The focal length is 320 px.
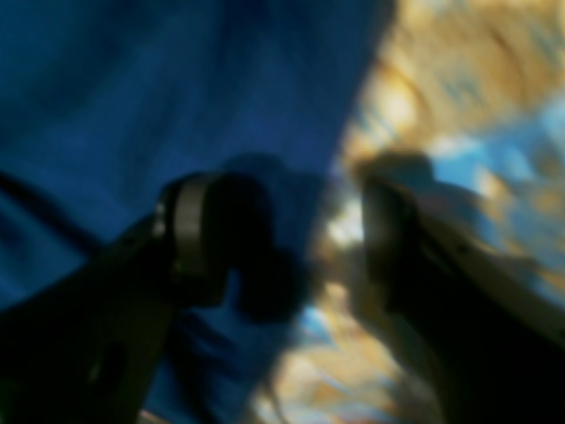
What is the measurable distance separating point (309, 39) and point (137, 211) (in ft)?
0.297

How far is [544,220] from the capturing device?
0.107m

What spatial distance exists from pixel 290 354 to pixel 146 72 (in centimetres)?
12.5

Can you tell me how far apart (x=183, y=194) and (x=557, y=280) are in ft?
0.429

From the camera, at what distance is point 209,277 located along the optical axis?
0.290ft

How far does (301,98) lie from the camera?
4.26 inches

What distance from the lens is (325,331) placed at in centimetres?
13.4

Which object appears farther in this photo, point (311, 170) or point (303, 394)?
point (303, 394)

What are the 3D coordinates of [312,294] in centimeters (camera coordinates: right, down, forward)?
(1.2, 3.3, 13.0)

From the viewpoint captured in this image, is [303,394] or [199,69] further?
[303,394]

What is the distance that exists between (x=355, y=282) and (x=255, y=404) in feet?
0.256

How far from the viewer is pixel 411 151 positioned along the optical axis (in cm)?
10.8

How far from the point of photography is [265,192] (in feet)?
0.394

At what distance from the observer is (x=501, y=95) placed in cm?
9.8

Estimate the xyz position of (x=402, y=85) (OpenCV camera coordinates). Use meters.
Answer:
(0.038, -0.040, 0.102)

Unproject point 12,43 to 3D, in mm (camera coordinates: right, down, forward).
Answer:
(-97, -61, 118)

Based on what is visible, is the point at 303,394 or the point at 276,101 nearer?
the point at 276,101

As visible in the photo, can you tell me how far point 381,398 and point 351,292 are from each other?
54mm

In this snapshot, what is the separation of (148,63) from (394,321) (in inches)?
5.22

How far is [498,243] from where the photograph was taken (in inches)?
4.40

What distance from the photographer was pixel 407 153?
0.355 ft
